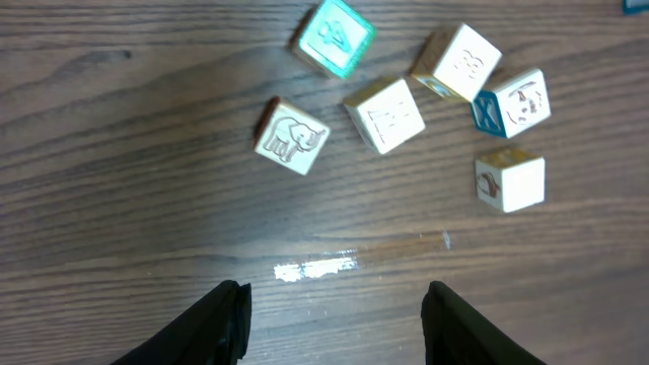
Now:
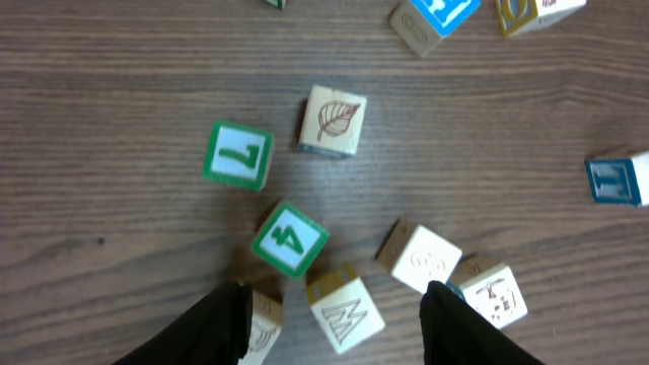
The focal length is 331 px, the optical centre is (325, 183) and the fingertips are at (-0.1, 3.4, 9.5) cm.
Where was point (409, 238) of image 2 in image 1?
[451, 38]
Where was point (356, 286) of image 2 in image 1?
[401, 86]
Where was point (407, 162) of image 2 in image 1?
out of view
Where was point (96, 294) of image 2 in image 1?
[133, 114]
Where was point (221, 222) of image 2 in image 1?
[254, 32]
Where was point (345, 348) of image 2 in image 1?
[388, 147]
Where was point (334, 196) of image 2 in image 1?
[372, 3]
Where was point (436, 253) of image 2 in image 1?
[476, 53]
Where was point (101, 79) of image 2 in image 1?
out of view
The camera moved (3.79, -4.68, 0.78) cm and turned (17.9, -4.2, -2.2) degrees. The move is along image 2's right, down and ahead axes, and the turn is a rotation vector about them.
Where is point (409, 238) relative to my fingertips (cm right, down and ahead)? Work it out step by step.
Match in image 1: (451, 38)
Lens distortion: small
With the camera's turn undone = (451, 38) rotated by (-17.9, 4.2, 2.2) degrees = (472, 152)
Parallax in y = 152 - 238 = -86 px
Pixels from centre = 152 - 183 = -31 px
Depth = (focal length · move down - pixels from centre · move ahead) / parallax = (331 · (-4.68) - (-31) · 0.78) / (-86) = (-1549.08 - (-24.18)) / (-86) = -1524.9 / (-86) = 17.7 cm
Right of the camera = (x - centre x) · depth / focal length = (409 - 325) · 17.7 / 331 = 4.5 cm
Down from the camera = (y - centre y) · depth / focal length = (238 - 183) · 17.7 / 331 = 2.9 cm
From the fingertips = (right, down, depth) - fingertips = (4.5, 2.9, 17.7) - (-0.1, 3.4, 9.5) = (4.6, -0.5, 8.2) cm
Between the fingers? no
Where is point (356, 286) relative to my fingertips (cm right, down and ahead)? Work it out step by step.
Match in image 1: (401, 86)
Lens distortion: small
With the camera's turn undone = (401, 86) rotated by (-17.9, 4.2, 2.2) degrees = (425, 195)
Parallax in y = 195 - 286 = -91 px
Pixels from centre = 195 - 183 = 12 px
Depth = (focal length · move down - pixels from centre · move ahead) / parallax = (331 · (-4.68) - 12 · 0.78) / (-91) = (-1549.08 - 9.36) / (-91) = -1558.44 / (-91) = 17.1 cm
Right of the camera = (x - centre x) · depth / focal length = (356 - 325) · 17.1 / 331 = 1.6 cm
Down from the camera = (y - centre y) · depth / focal length = (286 - 183) · 17.1 / 331 = 5.3 cm
From the fingertips = (right, down, depth) - fingertips = (1.6, 5.3, 17.1) - (-0.1, 3.4, 9.5) = (1.7, 1.9, 7.6) cm
Between the fingers? no
